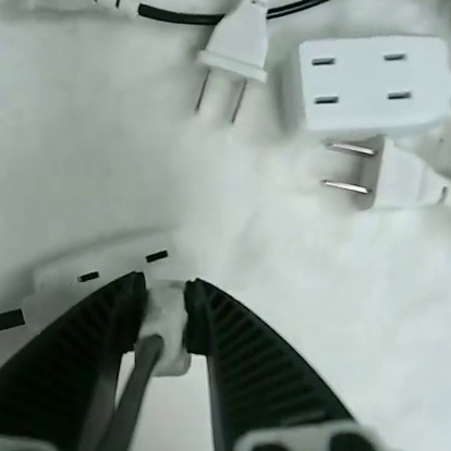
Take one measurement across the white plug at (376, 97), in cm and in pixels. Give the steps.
Physical size ≈ 2.9 cm
Edges: (373, 37), (378, 132)
Size in pixels = √((378 - 373)² + (132 - 37)²) = 95 px
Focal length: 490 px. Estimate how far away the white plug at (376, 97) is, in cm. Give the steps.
Depth = focal length × physical size / size in pixels = 490 × 2.9 / 95 = 15.0 cm
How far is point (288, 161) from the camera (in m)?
0.166
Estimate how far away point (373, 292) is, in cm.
16.2
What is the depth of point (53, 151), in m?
0.170
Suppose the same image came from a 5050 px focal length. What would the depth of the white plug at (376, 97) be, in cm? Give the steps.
Depth = focal length × physical size / size in pixels = 5050 × 2.9 / 95 = 154.2 cm
